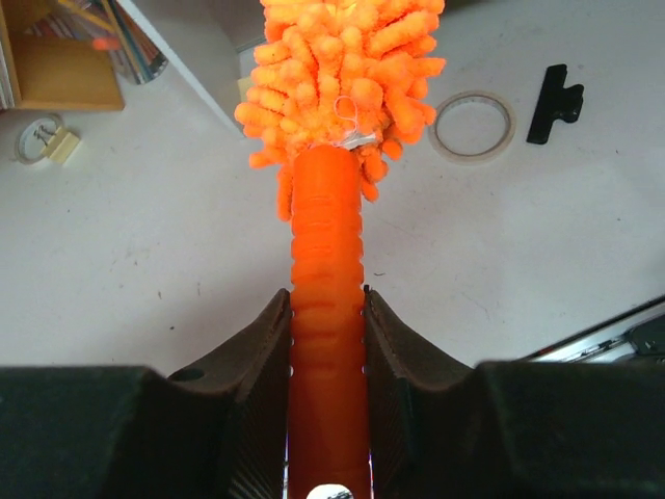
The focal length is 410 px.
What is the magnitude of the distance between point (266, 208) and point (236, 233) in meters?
0.05

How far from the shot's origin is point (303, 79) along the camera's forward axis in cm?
14.5

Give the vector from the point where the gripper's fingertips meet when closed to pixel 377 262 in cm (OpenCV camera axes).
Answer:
(5.1, -0.3, 30.1)

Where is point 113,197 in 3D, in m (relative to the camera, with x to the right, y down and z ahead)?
(-0.314, -0.075, 0.582)

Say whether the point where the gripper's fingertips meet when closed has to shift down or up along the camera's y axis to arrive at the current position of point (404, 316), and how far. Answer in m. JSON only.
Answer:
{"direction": "down", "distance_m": 0.052}

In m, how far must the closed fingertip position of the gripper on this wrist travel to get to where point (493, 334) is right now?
0.30

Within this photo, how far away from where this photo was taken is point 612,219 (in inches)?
15.69

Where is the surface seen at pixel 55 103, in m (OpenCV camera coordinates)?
(-0.395, -0.207, 0.575)

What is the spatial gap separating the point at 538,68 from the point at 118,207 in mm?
570

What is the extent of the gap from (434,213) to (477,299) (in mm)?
104

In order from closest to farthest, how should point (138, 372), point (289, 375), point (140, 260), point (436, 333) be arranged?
point (138, 372)
point (289, 375)
point (436, 333)
point (140, 260)

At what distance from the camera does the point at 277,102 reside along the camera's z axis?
0.500ft

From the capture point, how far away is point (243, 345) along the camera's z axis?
92 millimetres

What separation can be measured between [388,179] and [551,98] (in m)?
0.20

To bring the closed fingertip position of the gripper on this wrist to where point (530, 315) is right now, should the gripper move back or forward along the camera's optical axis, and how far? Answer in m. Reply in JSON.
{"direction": "forward", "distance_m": 0.244}

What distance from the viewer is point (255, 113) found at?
155 millimetres

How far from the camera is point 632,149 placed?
1.355 feet

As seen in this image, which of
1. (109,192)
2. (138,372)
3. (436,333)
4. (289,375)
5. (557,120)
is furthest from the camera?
(109,192)

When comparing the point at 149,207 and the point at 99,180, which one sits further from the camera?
the point at 99,180

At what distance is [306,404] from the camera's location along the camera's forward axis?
12.2 cm

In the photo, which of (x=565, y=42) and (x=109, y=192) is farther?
(x=109, y=192)

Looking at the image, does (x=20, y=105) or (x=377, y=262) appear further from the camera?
(x=20, y=105)

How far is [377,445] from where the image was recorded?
0.10m

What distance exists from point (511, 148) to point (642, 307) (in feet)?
0.66

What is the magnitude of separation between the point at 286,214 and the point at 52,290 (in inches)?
21.21

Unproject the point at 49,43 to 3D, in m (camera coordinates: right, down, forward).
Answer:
(-0.432, -0.313, 0.615)

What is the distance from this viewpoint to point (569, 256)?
15.71 inches
